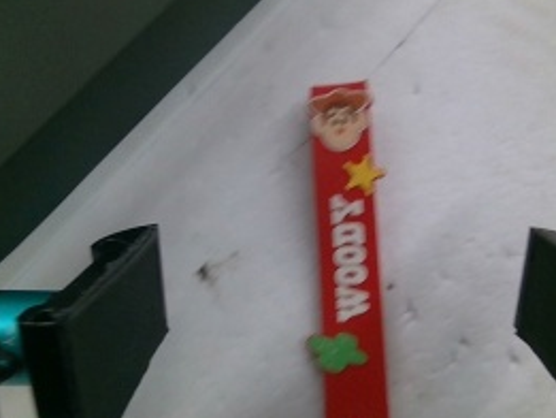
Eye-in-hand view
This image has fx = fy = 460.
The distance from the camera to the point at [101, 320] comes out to 7.5cm.
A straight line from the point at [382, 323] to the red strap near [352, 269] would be 1.6cm long.
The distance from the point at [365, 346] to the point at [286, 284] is 2.8cm.
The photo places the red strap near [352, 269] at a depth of 12.4cm.
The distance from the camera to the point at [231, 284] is 13.2cm.
